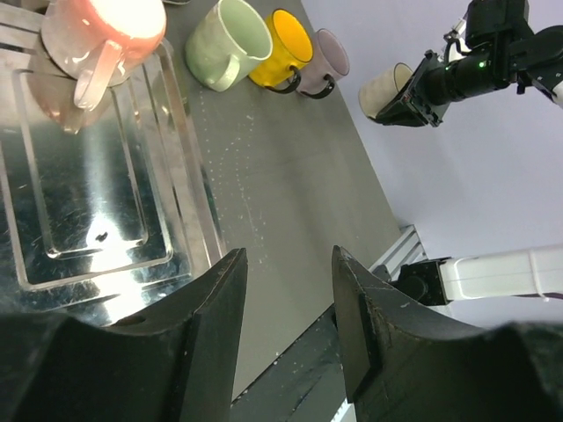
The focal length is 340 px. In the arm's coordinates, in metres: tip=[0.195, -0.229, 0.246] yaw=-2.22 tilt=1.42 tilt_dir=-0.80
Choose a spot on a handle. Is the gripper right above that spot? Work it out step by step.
Handle: at (92, 83)
Spot straight below the gripper: (102, 322)
Error right in the picture ≈ -0.074 m
Error up in the picture ≈ 0.189 m
Picture right, in the arm's axes = (cos(yaw), sin(yaw)) = (cos(-2.22), sin(-2.22)) = (-0.605, -0.797)
Picture up, in the arm's axes = (-sin(yaw), cos(yaw)) = (0.797, -0.605)
Move = error right × picture right + error up × picture up = -0.074 × (-0.605, -0.797) + 0.189 × (0.797, -0.605) = (0.195, -0.055) m
Target = tip + move = (0.195, -0.229) + (0.195, -0.055) = (0.390, -0.284) m
Distance to move = √(0.195² + (-0.055)²) = 0.203 m
Lined up (within 0.02 m)? 0.203 ≥ 0.02, so no
